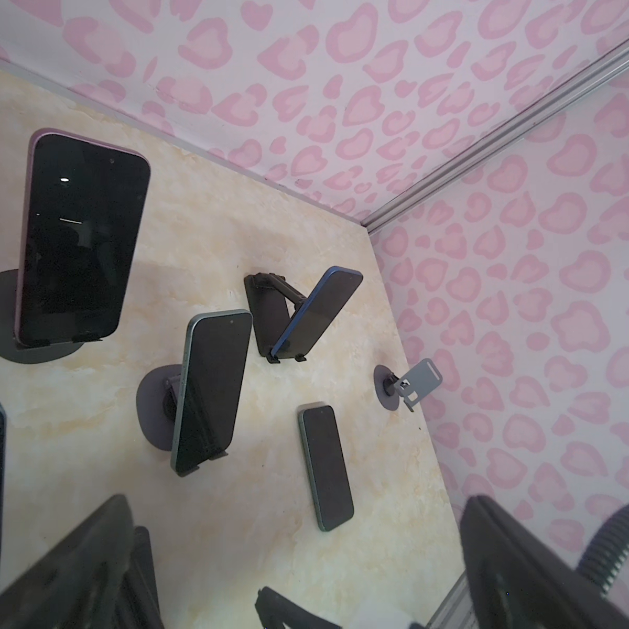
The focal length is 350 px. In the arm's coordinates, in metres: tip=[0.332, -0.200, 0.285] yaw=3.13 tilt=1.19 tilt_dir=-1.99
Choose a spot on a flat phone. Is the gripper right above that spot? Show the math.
Flat phone: at (328, 469)
Going straight down, the gripper lands at: (32, 541)
Error right in the picture ≈ 0.321 m
Error up in the picture ≈ 0.081 m
Picture right, in the arm's axes = (cos(yaw), sin(yaw)) = (cos(3.13), sin(3.13)) = (-1.000, 0.012)
Picture up, in the arm's axes = (-sin(yaw), cos(yaw)) = (-0.012, -1.000)
Move = error right · picture right + error up · picture up = 0.321 · (-1.000, 0.012) + 0.081 · (-0.012, -1.000) = (-0.322, -0.077) m
Target = tip + move = (0.332, -0.200) + (-0.322, -0.077) = (0.010, -0.277) m
Distance to move = √((-0.322)² + (-0.077)²) = 0.331 m
Lined up (within 0.02 m)? 0.331 ≥ 0.02, so no
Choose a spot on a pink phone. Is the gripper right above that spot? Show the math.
Pink phone: at (78, 240)
Going straight down, the gripper lands at: (32, 541)
Error right in the picture ≈ -0.054 m, ignoring height (the point only appears right of the landing spot because of the viewpoint)
Error up in the picture ≈ 0.163 m
Picture right, in the arm's axes = (cos(yaw), sin(yaw)) = (cos(3.13), sin(3.13)) = (-1.000, 0.012)
Picture up, in the arm's axes = (-sin(yaw), cos(yaw)) = (-0.012, -1.000)
Move = error right · picture right + error up · picture up = -0.054 · (-1.000, 0.012) + 0.163 · (-0.012, -1.000) = (0.052, -0.164) m
Target = tip + move = (0.332, -0.200) + (0.052, -0.164) = (0.384, -0.364) m
Distance to move = √(0.052² + (-0.164)²) = 0.172 m
Lined up (within 0.02 m)? 0.172 ≥ 0.02, so no
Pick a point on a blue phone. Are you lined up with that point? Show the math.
Blue phone: at (317, 317)
Going straight down, the gripper lands at: (32, 541)
Error right in the picture ≈ 0.219 m
Error up in the picture ≈ 0.232 m
Picture right, in the arm's axes = (cos(yaw), sin(yaw)) = (cos(3.13), sin(3.13)) = (-1.000, 0.012)
Picture up, in the arm's axes = (-sin(yaw), cos(yaw)) = (-0.012, -1.000)
Move = error right · picture right + error up · picture up = 0.219 · (-1.000, 0.012) + 0.232 · (-0.012, -1.000) = (-0.222, -0.229) m
Target = tip + move = (0.332, -0.200) + (-0.222, -0.229) = (0.110, -0.429) m
Distance to move = √((-0.222)² + (-0.229)²) = 0.319 m
Lined up (within 0.02 m)? 0.319 ≥ 0.02, so no
